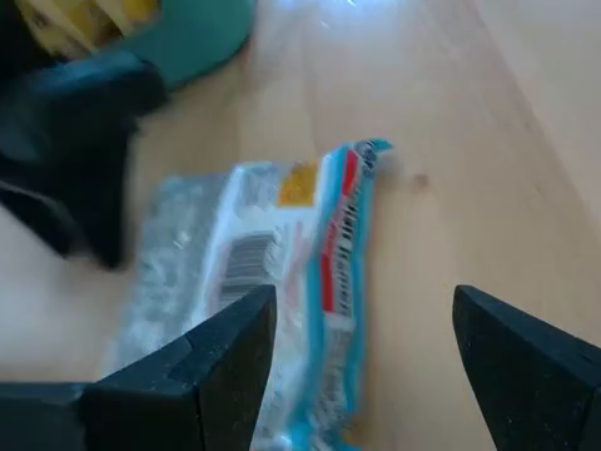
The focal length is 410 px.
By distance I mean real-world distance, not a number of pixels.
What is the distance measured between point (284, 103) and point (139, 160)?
11.1 cm

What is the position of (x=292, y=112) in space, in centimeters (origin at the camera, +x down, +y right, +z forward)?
(-6.4, -0.4, 23.2)

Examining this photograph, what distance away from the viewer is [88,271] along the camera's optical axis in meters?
0.250

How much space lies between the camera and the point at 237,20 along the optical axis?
0.893ft

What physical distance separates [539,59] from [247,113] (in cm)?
15.8

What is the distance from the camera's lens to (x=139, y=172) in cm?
27.4

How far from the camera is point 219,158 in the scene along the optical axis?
24.2 cm

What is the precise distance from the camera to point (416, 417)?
0.132 meters

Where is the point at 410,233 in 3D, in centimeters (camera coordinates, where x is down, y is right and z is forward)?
(0.3, 4.5, 16.4)

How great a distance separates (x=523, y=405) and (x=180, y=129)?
25.6 cm

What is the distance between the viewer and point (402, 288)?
15.4 centimetres

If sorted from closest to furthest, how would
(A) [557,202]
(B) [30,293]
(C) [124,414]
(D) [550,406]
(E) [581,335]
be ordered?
(C) [124,414], (D) [550,406], (E) [581,335], (A) [557,202], (B) [30,293]

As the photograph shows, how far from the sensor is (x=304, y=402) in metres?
0.133

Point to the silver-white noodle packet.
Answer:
(284,261)

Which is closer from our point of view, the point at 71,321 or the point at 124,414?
the point at 124,414

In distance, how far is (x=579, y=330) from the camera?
12.1 centimetres

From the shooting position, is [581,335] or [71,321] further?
[71,321]
